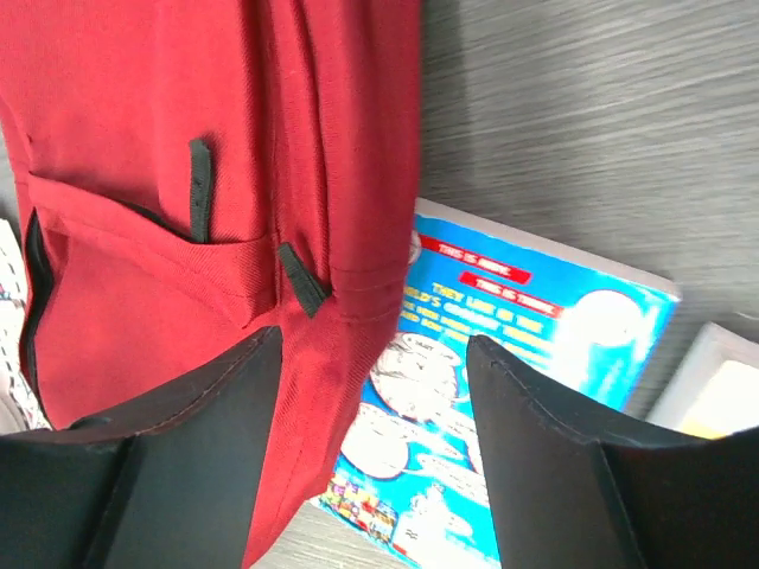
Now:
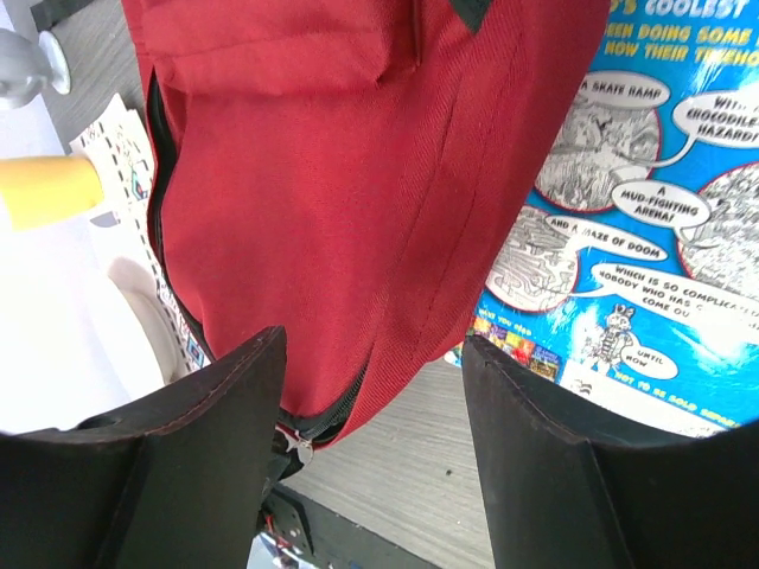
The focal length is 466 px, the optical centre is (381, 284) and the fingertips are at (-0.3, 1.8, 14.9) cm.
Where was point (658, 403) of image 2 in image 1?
[461, 550]
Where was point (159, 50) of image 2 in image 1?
[45, 205]
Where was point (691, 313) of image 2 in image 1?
[479, 496]
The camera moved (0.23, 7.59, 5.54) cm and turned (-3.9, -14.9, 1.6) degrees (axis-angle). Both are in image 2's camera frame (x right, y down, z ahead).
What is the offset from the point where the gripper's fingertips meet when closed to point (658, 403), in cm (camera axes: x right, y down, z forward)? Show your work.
Same point in image 1: (461, 550)
Lens distortion: small
Corrected for the turn = (461, 550) rotated by (3.9, 14.9, -1.6) degrees = (597, 525)
Shift in y = 525 − 403 = 122 px
Pixels from centre = 525 − 284 = 241 px
Depth = (focal length × move down − pixels from centre × move ahead) ÷ shift = (466 × 7.59 − 241 × 5.54) ÷ 122 = (3536.94 − 1335.14) ÷ 122 = 2201.8 ÷ 122 = 18.0 cm
Right of the camera ≈ 10.9 cm
Down from the camera ≈ 4.7 cm
Offset = (right, down, depth) − fingertips = (10.9, 4.7, 18.0) − (-0.3, 1.8, 14.9) = (11.2, 2.9, 3.1) cm
Is that point where the fingertips would close? no
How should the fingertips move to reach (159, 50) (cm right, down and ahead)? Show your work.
Same point in image 1: (45, 205)
Lens distortion: small
Corrected for the turn = (45, 205) rotated by (3.9, 14.9, -1.6) degrees = (198, 191)
Shift in y = 191 − 50 = 141 px
Pixels from centre = 191 − 284 = -93 px
Depth = (focal length × move down − pixels from centre × move ahead) ÷ shift = (466 × 7.59 − (-93) × 5.54) ÷ 141 = (3536.94 − (-515.22)) ÷ 141 = 4052.16 ÷ 141 = 28.7 cm
Right of the camera ≈ -13.9 cm
Down from the camera ≈ -14.5 cm
Offset = (right, down, depth) − fingertips = (-13.9, -14.5, 28.7) − (-0.3, 1.8, 14.9) = (-13.6, -16.3, 13.8) cm
Is that point where the fingertips would close? no
